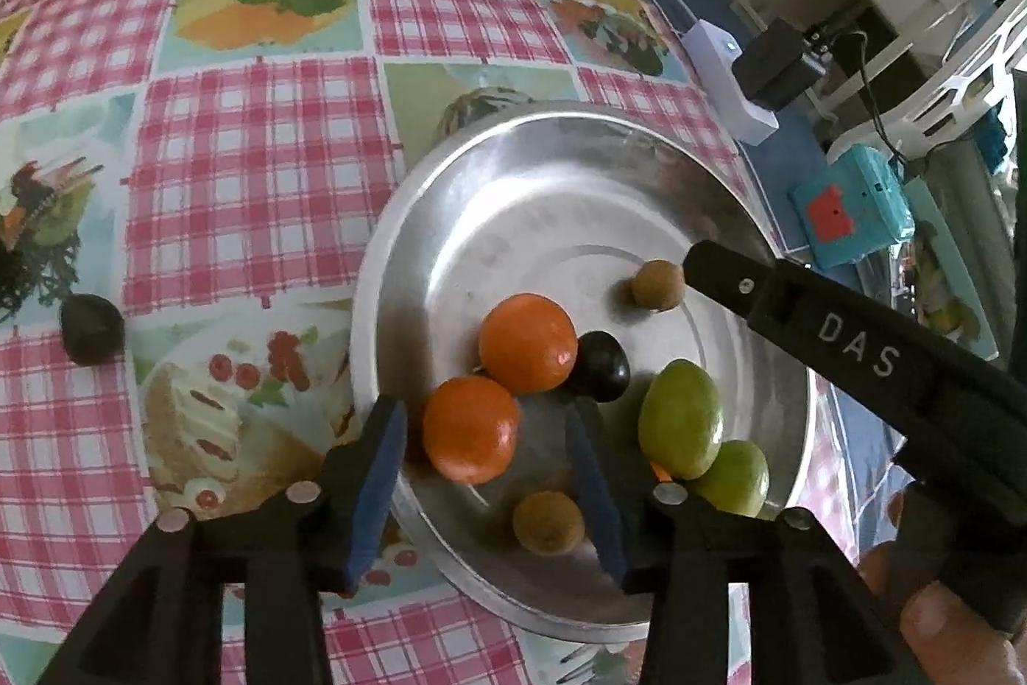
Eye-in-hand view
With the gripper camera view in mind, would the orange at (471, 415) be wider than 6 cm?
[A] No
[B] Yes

A

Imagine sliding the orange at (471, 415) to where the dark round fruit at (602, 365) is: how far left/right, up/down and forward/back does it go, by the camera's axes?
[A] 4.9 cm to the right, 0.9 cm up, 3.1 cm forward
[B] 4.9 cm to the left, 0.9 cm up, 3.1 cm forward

A

